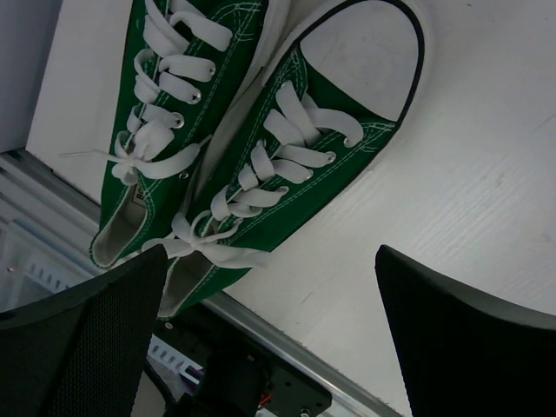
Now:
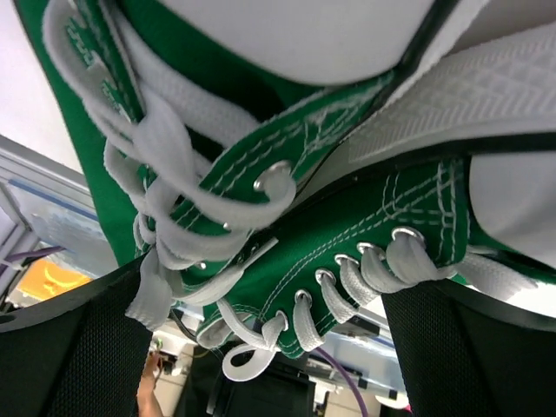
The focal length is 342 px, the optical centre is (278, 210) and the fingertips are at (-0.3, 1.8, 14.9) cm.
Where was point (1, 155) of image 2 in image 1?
[14, 180]
